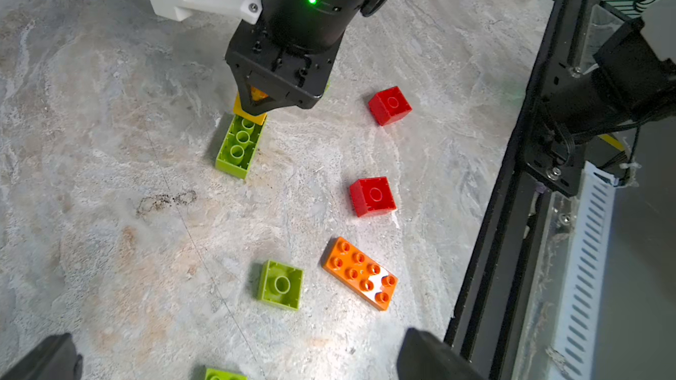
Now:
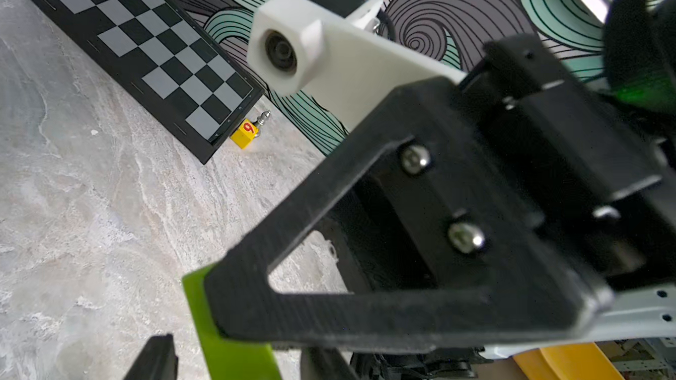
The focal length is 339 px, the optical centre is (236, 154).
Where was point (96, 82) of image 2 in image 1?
out of view
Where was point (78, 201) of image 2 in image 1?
out of view
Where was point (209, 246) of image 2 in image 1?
hidden
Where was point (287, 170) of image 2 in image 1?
out of view
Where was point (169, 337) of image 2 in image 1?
moved
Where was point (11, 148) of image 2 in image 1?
out of view
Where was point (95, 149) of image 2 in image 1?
out of view
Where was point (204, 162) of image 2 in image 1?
out of view
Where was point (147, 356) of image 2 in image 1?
on the gripper
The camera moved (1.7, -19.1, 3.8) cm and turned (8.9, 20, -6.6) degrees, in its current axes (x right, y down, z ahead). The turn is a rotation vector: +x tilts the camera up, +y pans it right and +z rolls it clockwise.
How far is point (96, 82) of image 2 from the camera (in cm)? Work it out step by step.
Match in image 1: out of view, so can't triangulate
Depth by eye: about 47.0 cm
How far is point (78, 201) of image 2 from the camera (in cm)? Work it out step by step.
Match in image 1: out of view, so can't triangulate
Depth by eye: about 38.2 cm
